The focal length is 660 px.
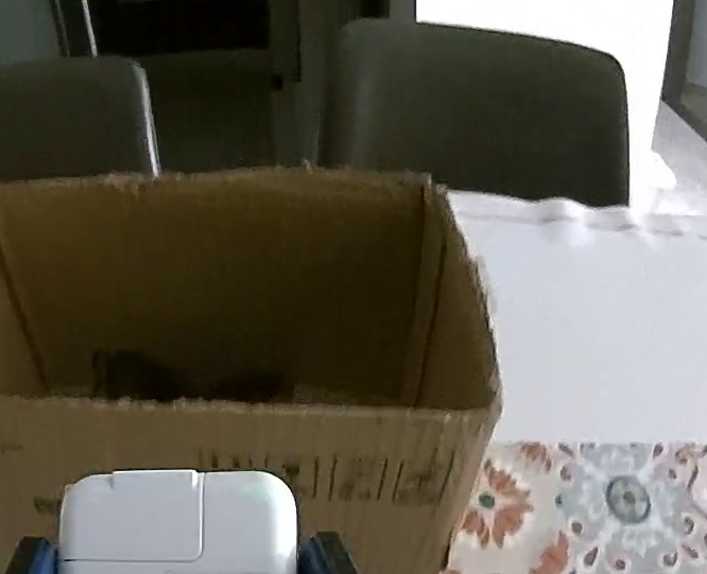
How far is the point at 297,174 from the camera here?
303mm

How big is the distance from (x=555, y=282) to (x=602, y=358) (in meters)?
0.09

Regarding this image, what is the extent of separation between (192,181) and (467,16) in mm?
1183

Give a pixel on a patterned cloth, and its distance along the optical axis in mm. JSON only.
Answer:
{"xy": [697, 566], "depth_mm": 314}

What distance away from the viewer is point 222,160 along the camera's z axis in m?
2.17

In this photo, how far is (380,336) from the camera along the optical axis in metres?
0.36

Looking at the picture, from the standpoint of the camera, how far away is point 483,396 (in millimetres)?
210

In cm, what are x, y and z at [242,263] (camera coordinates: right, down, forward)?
(-5.6, -1.2, 32.9)

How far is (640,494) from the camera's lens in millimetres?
353

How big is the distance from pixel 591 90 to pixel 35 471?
0.73m

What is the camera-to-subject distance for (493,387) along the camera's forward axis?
201 millimetres

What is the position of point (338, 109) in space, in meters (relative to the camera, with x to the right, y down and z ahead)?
(-0.011, -0.211, 0.766)

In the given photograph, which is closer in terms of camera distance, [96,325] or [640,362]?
[96,325]

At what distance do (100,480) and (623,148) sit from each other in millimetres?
774

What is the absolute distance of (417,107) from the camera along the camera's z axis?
0.75 metres

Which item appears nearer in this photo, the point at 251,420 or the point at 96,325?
the point at 251,420

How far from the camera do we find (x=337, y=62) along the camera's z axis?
0.75 metres

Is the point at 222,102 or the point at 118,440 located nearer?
the point at 118,440
